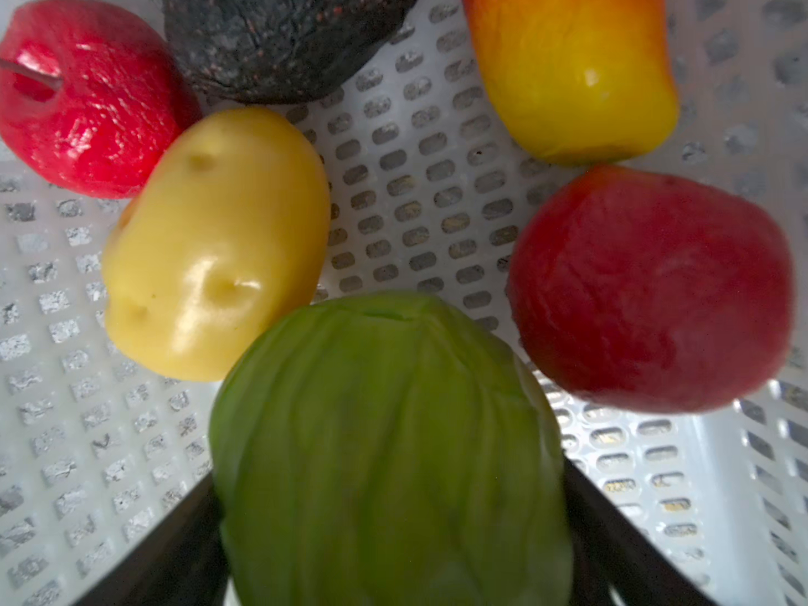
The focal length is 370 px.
The gripper needs to line up with the red fruit; what side-to-side move does that take? Roughly is fine. Spell it out. -> five centimetres right
Say how far the tool tip is from the green cabbage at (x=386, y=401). Roughly is fine. Spell it out. -> four centimetres
To center the yellow potato on the gripper's axis, what sideways and vertical motion is required? Roughly is fine. Spell it out. -> five centimetres left, then five centimetres up
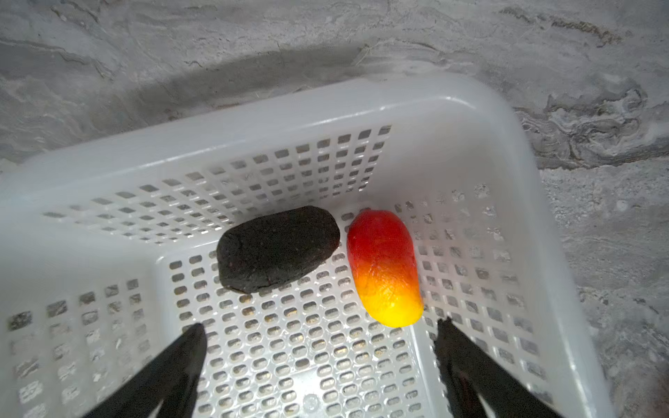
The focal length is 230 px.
The gripper needs to line up with the glossy red-to-yellow fruit; what side-to-side move does that take? Roughly is fine. Spell it out. -> four centimetres right
